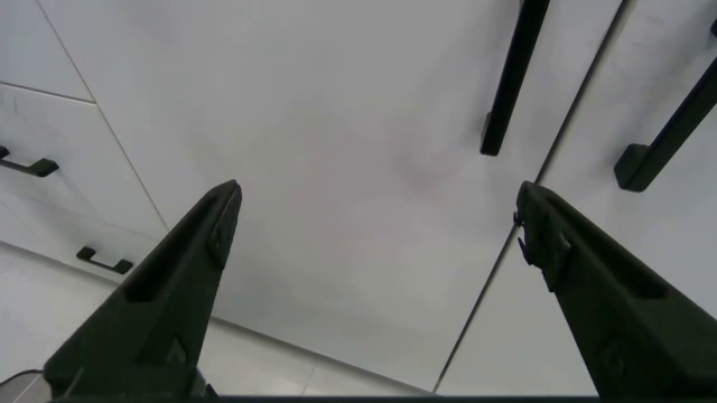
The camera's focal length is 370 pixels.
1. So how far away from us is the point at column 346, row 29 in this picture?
Roughly 19.2 cm from the viewpoint.
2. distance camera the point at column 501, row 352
About 38.9 cm from the camera.
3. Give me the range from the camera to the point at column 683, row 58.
That's 16.9 cm.
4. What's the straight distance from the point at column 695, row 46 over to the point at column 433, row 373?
My estimate is 44.3 cm.
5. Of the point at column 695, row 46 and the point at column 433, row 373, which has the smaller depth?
It looks like the point at column 695, row 46 is nearer.
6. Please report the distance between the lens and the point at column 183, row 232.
9.1 cm or so.
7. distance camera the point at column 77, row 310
The camera is 78.6 cm from the point at column 77, row 310.
